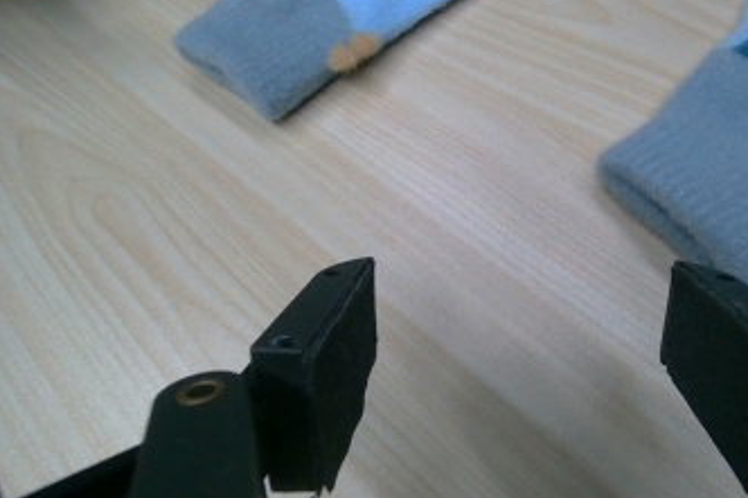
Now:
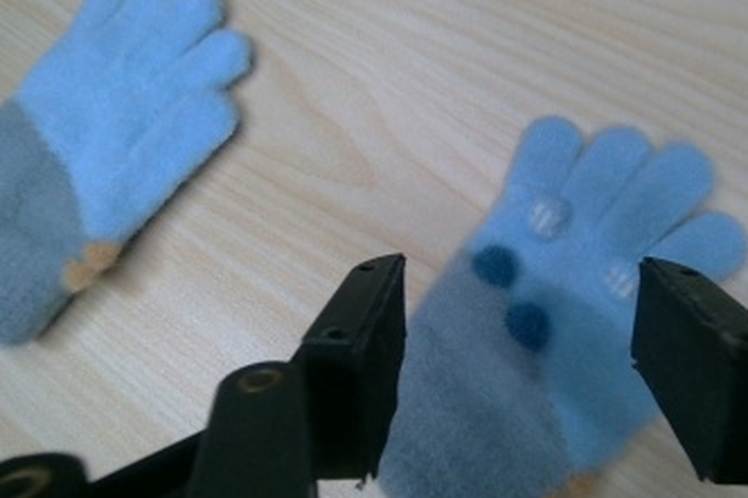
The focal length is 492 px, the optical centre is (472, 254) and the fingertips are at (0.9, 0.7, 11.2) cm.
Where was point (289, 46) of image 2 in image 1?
out of view
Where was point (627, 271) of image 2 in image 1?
out of view
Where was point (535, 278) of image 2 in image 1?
out of view
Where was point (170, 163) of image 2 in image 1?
out of view
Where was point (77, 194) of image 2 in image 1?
[345, 5]
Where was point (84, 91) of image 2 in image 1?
out of view
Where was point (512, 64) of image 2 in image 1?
out of view
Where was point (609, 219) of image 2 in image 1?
out of view
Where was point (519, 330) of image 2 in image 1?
out of view
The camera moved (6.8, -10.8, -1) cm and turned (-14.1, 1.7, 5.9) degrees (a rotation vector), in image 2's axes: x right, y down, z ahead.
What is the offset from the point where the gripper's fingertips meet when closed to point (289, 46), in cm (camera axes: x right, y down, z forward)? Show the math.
Match in image 1: out of view, so can't triangulate
Depth ~ 18.1 cm
Right of the camera = (x - centre x) * depth / focal length = (289 - 472) * 18.1 / 492 = -6.7 cm
Down from the camera = (y - centre y) * depth / focal length = (46 - 254) * 18.1 / 492 = -7.7 cm
From the fingertips = (right, down, depth) - fingertips = (-6.7, -7.7, 18.1) - (0.9, 0.7, 11.2) = (-7.6, -8.4, 6.9) cm
Between the fingers? no
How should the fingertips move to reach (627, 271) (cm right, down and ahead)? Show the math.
Match in image 1: out of view, so can't triangulate
Depth ~ 14.1 cm
Right of the camera = (x - centre x) * depth / focal length = (627 - 472) * 14.1 / 492 = 4.4 cm
Down from the camera = (y - centre y) * depth / focal length = (271 - 254) * 14.1 / 492 = 0.5 cm
From the fingertips = (right, down, depth) - fingertips = (4.4, 0.5, 14.1) - (0.9, 0.7, 11.2) = (3.5, -0.2, 2.9) cm
Between the fingers? no
